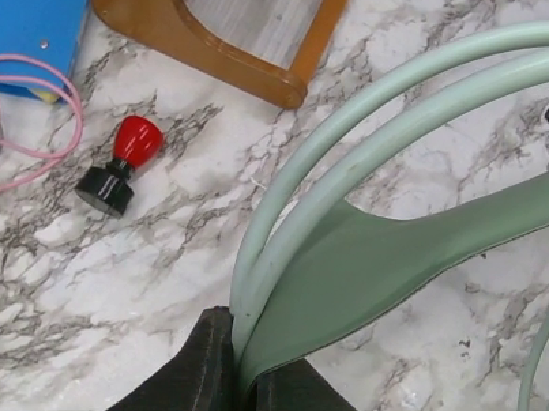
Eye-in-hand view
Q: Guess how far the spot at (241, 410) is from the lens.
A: 10.4 cm
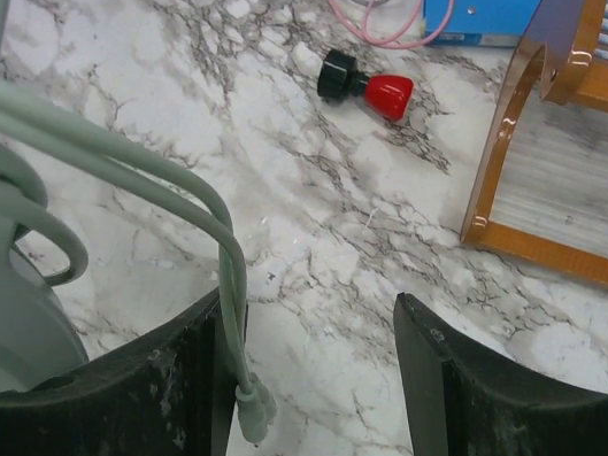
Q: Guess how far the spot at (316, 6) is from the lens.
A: 43.8 cm
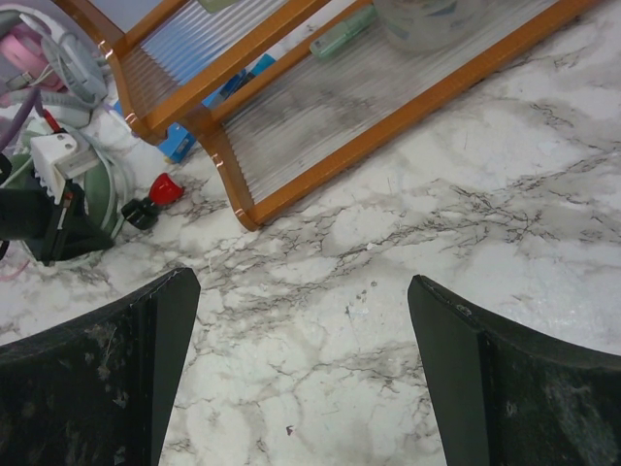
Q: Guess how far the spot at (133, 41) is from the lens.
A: 36.7 cm
